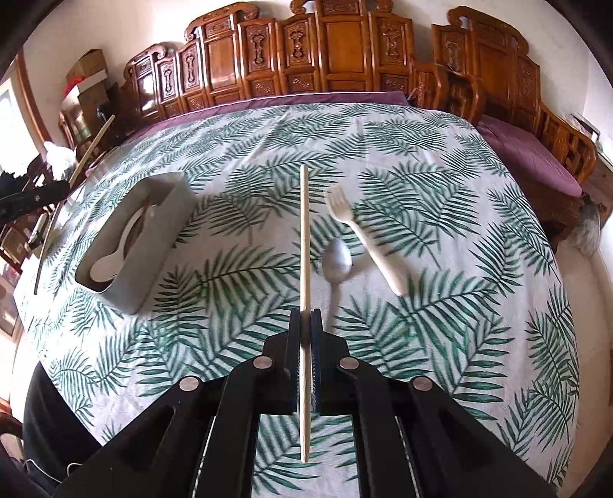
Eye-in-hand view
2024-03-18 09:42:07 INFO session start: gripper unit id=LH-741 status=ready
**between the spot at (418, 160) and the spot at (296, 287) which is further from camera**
The spot at (418, 160) sits farther back.

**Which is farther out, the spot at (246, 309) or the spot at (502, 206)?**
Looks like the spot at (502, 206).

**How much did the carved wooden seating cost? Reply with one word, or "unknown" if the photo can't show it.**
Unknown

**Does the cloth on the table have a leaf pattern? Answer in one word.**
Yes

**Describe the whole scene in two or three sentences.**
A table covered with a leaf-patterned cloth holds a grey bin with pale utensils inside, along with a fork, a spoon and a long thin wooden stick. A dark gripper reaches in from the bottom edge. Carved wooden seating with purple cushions stands behind and beside the table.

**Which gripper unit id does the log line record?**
LH-741

